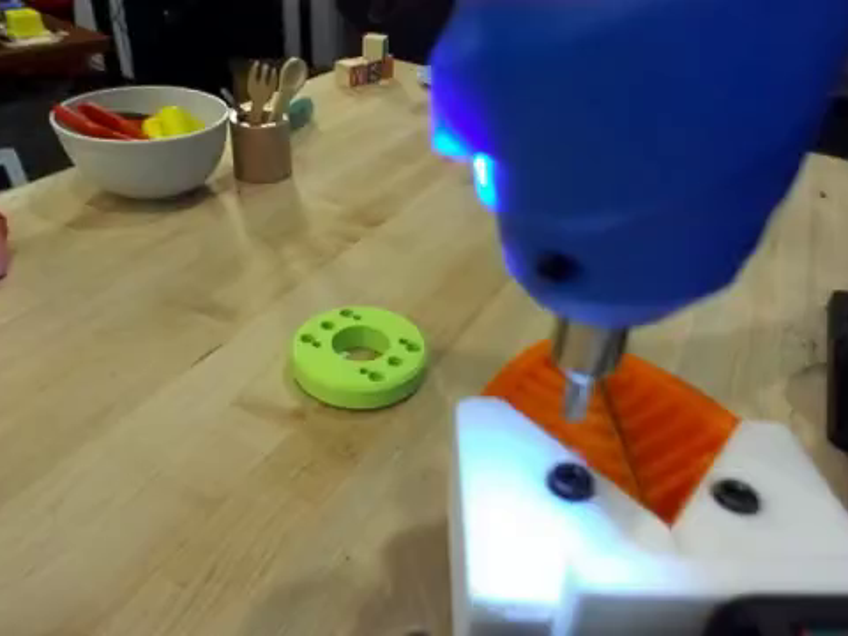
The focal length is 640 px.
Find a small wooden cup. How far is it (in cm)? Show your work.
Pixel: (260, 142)
Edges: (232, 147), (290, 147)
Span in pixels = 290 − 232 = 58 px
Physical span ≈ 5.6 cm
Depth = focal length × physical span ÷ span in pixels = 640 × 5.6 ÷ 58 = 61.8 cm
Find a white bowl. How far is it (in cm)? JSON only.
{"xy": [154, 168], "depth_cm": 55.6}
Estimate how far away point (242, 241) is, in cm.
55.5
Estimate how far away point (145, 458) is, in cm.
35.8
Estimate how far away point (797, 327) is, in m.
0.512
